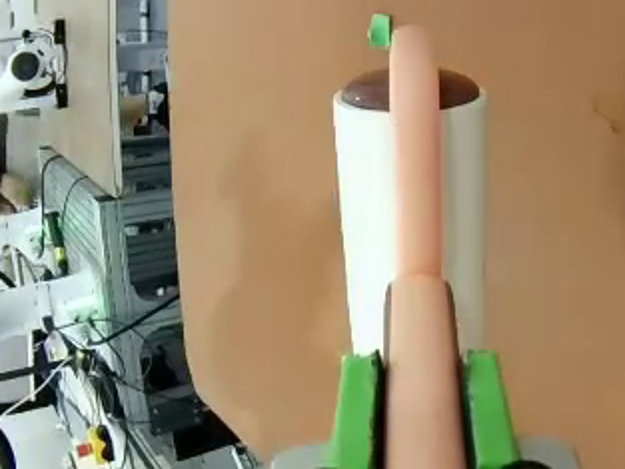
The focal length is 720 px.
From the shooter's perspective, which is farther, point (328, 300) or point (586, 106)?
point (328, 300)

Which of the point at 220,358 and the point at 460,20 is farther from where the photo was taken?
the point at 220,358

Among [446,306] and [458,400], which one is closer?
[458,400]

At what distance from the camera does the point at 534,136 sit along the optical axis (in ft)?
1.087

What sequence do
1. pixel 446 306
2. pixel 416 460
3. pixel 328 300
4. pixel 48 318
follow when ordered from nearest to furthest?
pixel 416 460
pixel 446 306
pixel 328 300
pixel 48 318

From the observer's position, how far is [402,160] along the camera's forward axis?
0.183m

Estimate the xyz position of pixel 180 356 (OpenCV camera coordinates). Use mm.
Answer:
(-346, 312, 1842)

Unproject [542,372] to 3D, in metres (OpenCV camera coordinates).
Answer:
(0.114, 0.070, 0.347)

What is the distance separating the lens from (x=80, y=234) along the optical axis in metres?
1.908

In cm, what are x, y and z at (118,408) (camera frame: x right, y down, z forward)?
(-51.2, 44.4, 180.3)

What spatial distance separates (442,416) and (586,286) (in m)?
0.203

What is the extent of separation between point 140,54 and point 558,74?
144.1cm

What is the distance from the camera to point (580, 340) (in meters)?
0.323

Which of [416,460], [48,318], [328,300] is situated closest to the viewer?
[416,460]

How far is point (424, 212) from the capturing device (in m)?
0.184

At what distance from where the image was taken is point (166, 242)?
5.834 ft

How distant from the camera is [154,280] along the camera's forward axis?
1.786 meters

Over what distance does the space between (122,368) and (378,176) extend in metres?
1.681

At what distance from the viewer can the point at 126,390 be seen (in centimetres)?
180.0

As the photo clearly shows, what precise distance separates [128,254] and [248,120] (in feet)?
3.945

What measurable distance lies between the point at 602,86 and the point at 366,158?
151mm

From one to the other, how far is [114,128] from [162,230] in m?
0.285

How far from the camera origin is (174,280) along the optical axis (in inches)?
70.82
